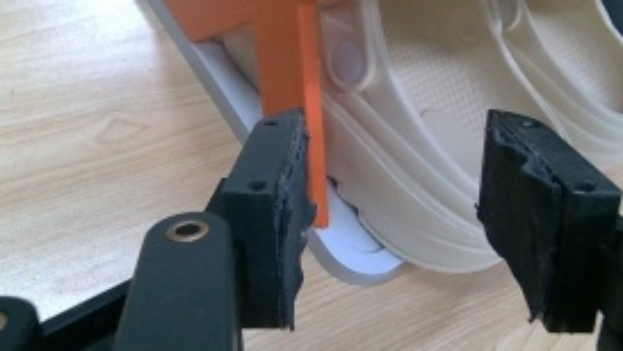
Depth-wise, how much farther is the point at <176, 26> than the point at <167, 290> (mm)? Leave out the unit.
Answer: 179
Give me the range from the camera to the point at <49, 283>. Use mm. Leave out the unit.
Answer: 177
the point at <268, 33> further from lens than the point at <213, 42>
Answer: No
Compared to the point at <179, 229>, how much farther from the lens is the point at <432, 249> (mm)? Leave out the unit.
Answer: 119
Now find how far the point at <49, 283> is from the point at <213, 42>. Use mm. Leave out the unit.
Answer: 126
Next, the distance between the point at <432, 249> and the point at <167, 290>. Use mm. Leave out the unit.
Answer: 148
Kindly provide the distance between the point at <176, 26> and the point at <179, 229>. Use mm. Leave out the unit.
Answer: 190
